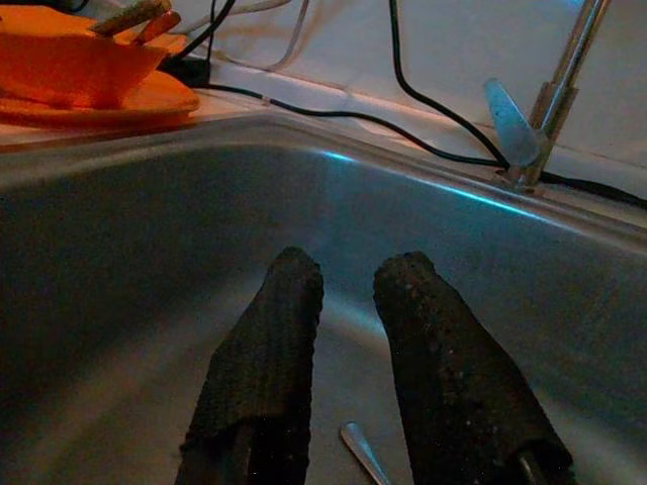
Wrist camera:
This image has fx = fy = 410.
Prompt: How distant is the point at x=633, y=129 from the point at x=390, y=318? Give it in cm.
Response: Roughly 37.7 centimetres.

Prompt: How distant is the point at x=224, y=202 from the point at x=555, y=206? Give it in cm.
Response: Roughly 27.6 centimetres.

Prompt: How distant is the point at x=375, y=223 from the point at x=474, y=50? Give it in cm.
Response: Roughly 19.0 centimetres.

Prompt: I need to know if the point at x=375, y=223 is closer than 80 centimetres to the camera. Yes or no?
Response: Yes

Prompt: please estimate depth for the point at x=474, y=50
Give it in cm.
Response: The point at x=474, y=50 sits about 37.9 centimetres away.

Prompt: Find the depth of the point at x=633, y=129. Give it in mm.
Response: Maybe 345 millimetres.

